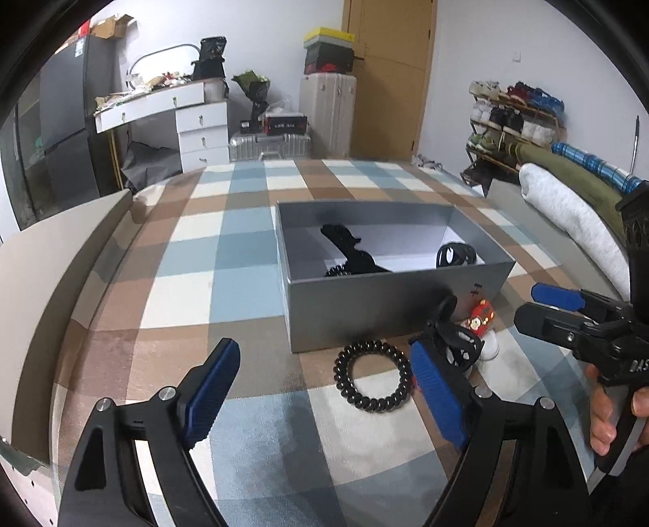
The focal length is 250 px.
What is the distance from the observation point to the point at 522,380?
0.15 metres

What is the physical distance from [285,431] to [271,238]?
0.20m

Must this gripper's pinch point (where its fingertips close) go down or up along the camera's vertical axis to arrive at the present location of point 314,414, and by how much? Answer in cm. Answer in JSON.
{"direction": "down", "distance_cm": 4.6}

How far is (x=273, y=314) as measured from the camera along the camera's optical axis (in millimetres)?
188

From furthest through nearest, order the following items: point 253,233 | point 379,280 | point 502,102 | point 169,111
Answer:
point 169,111 → point 502,102 → point 253,233 → point 379,280

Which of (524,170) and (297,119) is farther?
(297,119)

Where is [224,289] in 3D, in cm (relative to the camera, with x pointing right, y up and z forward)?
(-8.6, -1.1, 20.2)

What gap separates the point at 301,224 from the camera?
0.21 m

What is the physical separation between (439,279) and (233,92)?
6.649 feet

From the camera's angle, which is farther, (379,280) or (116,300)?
(116,300)

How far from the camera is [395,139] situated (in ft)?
6.78

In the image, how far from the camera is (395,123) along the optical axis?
1.95m

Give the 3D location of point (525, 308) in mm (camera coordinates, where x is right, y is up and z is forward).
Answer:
(113, -18, 107)

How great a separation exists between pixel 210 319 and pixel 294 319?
0.08 meters

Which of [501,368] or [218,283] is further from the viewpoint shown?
[218,283]

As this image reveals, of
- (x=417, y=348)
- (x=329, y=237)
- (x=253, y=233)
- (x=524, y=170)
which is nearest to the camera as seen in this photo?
(x=417, y=348)

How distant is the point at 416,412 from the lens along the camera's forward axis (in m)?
0.14

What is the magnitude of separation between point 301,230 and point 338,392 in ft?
0.44

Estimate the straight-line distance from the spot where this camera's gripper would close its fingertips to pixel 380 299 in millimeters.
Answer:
42

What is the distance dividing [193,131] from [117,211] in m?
1.42

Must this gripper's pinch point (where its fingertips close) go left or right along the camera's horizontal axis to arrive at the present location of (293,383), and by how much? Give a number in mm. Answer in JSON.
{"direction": "left", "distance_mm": 20}

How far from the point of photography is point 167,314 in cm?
17.4

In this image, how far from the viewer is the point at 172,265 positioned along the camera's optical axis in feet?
0.72

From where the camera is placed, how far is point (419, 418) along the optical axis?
0.431 ft

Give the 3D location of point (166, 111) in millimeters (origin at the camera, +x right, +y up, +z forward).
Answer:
(-994, 1043, 1070)

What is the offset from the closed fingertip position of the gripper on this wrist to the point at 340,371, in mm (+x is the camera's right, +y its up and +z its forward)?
(10, -24, 18)

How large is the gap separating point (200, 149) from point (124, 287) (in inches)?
60.80
